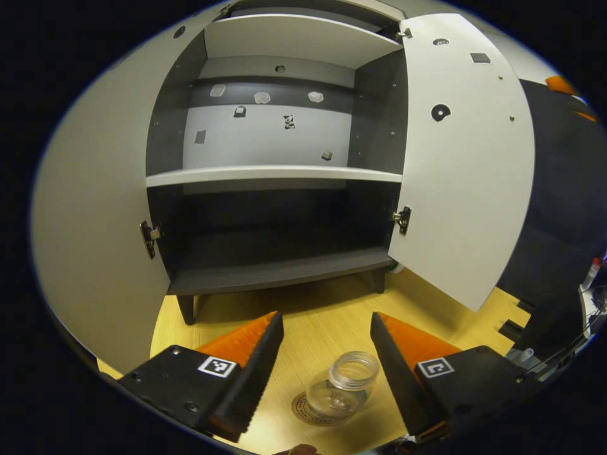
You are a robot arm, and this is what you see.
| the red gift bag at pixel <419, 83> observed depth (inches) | Not found. |
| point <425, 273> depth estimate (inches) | 13 |
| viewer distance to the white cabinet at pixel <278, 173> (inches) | 11 |
